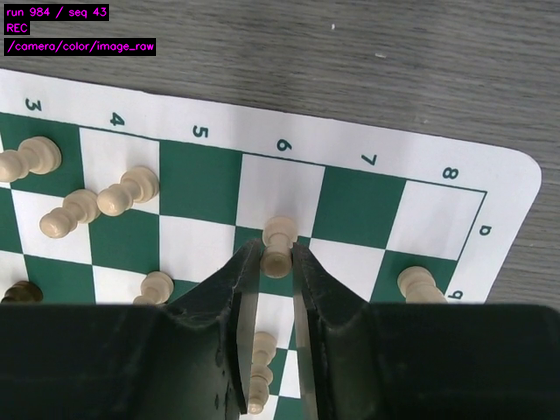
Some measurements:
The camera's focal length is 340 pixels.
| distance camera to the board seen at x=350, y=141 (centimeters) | 14.8 |
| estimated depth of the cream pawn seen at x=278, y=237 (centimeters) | 15.0 |
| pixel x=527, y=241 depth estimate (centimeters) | 16.3 |
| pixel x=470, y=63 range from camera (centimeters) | 13.4 |
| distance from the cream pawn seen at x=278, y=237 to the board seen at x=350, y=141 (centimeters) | 5.2 |
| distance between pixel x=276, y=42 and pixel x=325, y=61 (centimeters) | 2.1 |
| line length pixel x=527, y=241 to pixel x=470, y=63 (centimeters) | 9.0 |
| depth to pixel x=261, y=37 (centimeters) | 13.4 |
